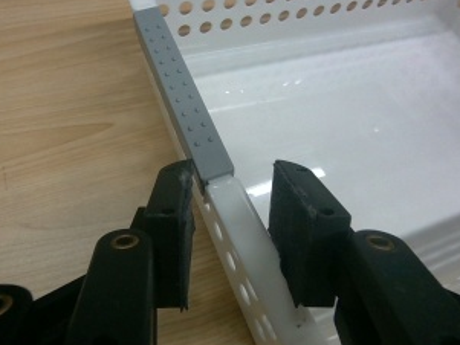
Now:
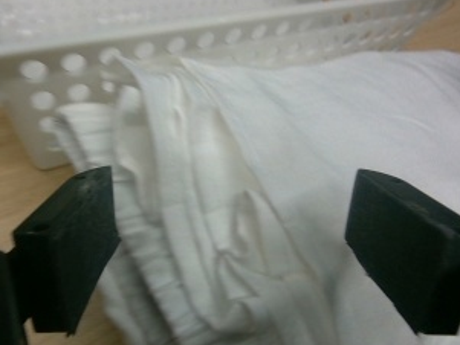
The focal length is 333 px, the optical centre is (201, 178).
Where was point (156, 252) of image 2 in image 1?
out of view
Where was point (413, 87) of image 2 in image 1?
out of view
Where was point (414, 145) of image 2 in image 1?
out of view
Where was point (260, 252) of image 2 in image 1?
out of view
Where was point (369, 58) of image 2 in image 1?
out of view
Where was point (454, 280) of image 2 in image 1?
on the gripper
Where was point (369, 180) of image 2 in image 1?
on the gripper
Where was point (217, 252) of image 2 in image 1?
out of view
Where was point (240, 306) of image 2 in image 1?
out of view
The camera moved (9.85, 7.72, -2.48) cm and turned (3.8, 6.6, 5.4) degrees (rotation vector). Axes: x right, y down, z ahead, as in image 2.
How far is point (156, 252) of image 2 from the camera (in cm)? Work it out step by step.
Same point in image 1: out of view, so can't triangulate
Depth: about 10.8 cm
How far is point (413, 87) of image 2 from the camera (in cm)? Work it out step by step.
Same point in image 1: out of view, so can't triangulate
Depth: about 20.3 cm
